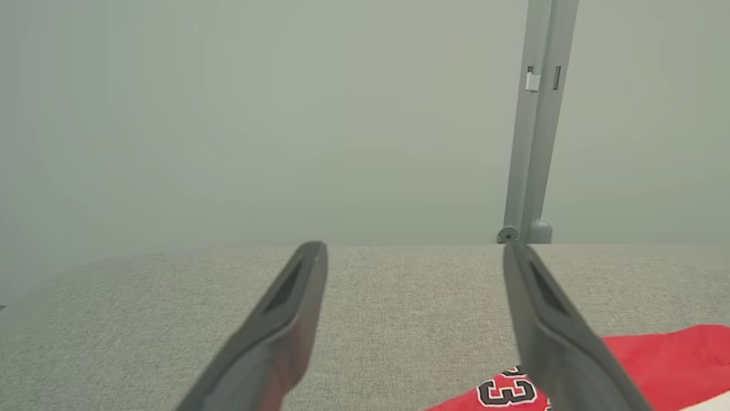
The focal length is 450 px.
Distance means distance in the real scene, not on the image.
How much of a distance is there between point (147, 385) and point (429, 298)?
20.7 cm

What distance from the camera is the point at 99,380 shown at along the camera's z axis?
294mm

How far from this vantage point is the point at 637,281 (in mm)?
366

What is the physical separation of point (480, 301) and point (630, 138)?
0.511m

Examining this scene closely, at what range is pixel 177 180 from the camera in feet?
2.430

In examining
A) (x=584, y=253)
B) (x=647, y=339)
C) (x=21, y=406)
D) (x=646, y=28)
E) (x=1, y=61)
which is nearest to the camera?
(x=647, y=339)

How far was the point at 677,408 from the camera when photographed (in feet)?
0.599

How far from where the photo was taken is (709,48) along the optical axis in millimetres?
620

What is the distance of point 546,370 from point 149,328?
1.098 feet

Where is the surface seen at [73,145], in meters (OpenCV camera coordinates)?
(-0.451, -0.093, 0.723)

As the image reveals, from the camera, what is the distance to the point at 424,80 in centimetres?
65.8

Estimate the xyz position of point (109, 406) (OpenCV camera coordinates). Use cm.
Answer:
(-15.7, 12.3, 27.4)

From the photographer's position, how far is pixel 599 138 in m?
0.688

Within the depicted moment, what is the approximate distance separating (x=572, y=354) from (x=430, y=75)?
624 millimetres

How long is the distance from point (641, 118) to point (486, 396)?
0.628m

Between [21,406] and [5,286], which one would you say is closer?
[21,406]

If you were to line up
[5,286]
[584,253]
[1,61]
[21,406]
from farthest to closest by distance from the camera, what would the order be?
[5,286], [1,61], [584,253], [21,406]

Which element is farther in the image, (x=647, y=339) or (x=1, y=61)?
(x=1, y=61)

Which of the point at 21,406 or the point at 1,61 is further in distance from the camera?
the point at 1,61

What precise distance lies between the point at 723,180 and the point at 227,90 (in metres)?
0.818

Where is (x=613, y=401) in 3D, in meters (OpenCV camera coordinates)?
(0.038, 0.030, 0.063)

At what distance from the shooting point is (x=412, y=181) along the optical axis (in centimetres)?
72.1

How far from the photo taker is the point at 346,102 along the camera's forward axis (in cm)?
67.7
